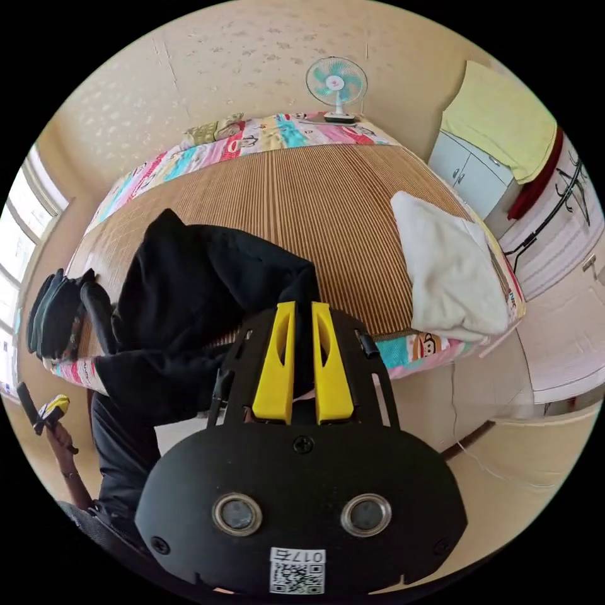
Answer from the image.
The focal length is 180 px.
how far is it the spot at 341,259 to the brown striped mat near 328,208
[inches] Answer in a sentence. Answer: The Euclidean distance from the spot at 341,259 to the brown striped mat near 328,208 measures 7.5 inches.
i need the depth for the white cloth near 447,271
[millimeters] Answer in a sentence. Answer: The white cloth near 447,271 is at a depth of 283 millimeters.
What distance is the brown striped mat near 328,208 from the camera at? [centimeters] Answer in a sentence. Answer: The z-distance from the camera to the brown striped mat near 328,208 is 46.2 centimeters.
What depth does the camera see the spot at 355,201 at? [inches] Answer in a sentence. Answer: In camera coordinates, the spot at 355,201 has a depth of 18.5 inches.
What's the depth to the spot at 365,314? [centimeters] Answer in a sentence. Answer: Along the camera's viewing axis, the spot at 365,314 is 34.4 centimeters out.
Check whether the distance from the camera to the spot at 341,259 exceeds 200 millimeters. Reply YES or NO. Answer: YES
